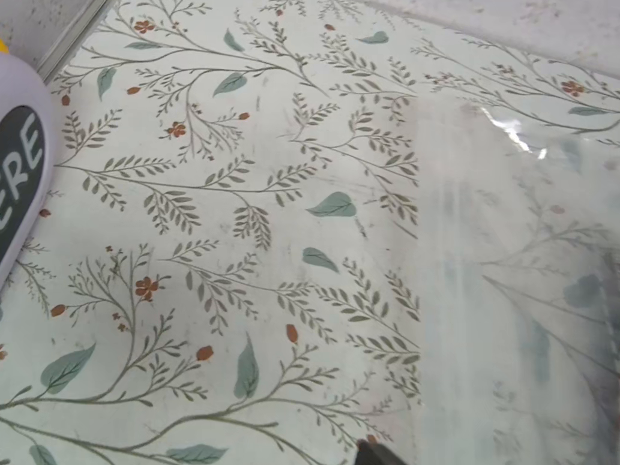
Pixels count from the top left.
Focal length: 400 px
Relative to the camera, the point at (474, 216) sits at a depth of 29.8 cm.
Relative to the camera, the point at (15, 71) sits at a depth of 15.3 cm.
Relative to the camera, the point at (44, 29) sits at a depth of 28.9 cm.
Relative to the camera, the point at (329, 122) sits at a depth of 30.5 cm.
